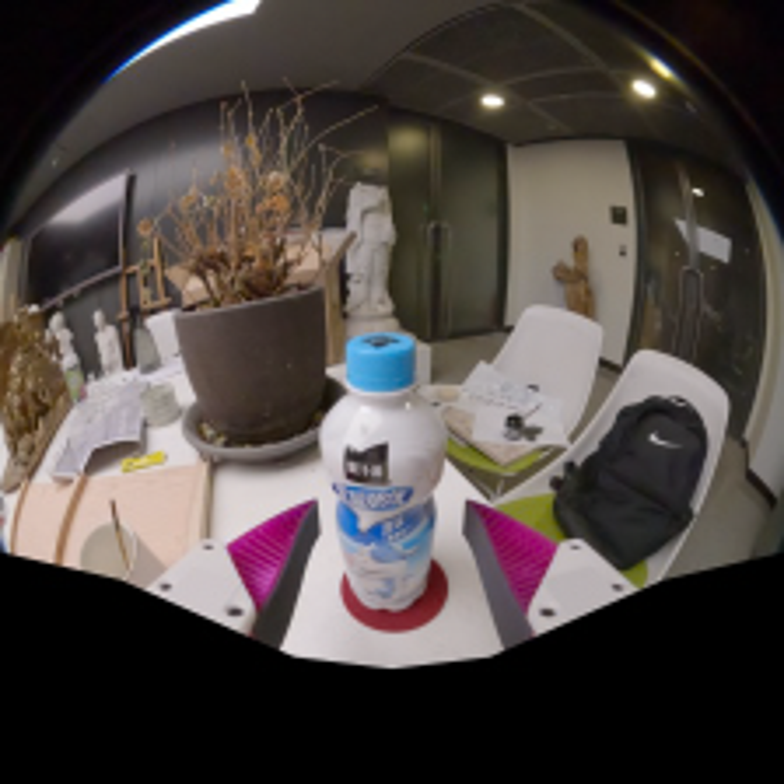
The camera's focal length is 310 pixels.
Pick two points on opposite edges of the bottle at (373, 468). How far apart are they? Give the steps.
Actual size: about 4.8 cm
Edge pixels: (326, 462), (437, 477)
Apparent size = sqrt((437 - 326)^2 + (477 - 462)^2) = 112 px
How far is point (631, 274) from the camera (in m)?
2.270
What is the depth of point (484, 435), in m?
0.887
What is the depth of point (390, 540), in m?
0.141
